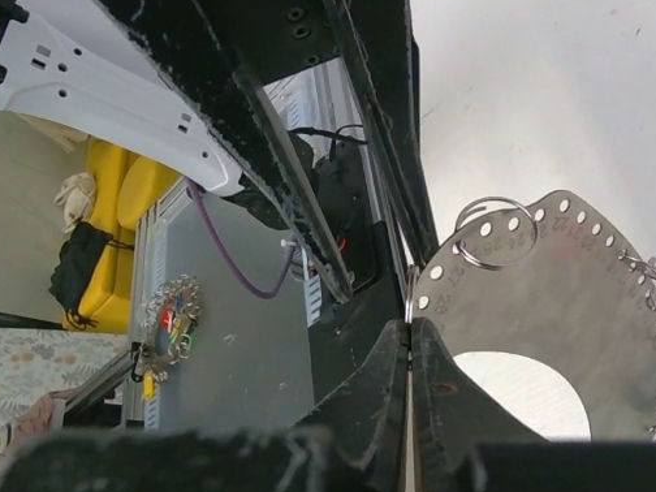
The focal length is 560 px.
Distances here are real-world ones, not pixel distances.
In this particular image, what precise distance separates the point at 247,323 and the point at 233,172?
0.242 metres

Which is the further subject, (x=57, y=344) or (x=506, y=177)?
(x=57, y=344)

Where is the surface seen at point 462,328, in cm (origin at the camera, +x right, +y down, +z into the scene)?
(3.9, 2.4, 15.9)

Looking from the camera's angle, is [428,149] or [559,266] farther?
[428,149]

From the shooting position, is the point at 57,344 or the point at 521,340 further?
the point at 57,344

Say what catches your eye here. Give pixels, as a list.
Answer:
- keyring (566, 305)

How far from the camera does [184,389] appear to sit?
0.793m

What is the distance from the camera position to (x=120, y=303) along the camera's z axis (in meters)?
2.456

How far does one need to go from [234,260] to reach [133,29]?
675 mm

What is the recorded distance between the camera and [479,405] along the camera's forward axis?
0.275ft

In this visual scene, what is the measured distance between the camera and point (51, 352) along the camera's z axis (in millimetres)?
2498

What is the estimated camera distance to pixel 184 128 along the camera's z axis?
0.514 metres

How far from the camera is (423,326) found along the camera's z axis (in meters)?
0.131

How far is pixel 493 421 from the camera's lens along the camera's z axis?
0.077 meters

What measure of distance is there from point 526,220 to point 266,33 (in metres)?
0.088

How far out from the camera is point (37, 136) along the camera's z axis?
302.1 centimetres

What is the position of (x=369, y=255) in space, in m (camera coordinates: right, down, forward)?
(0.044, 0.010, 0.577)

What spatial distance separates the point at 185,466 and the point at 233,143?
0.119 meters
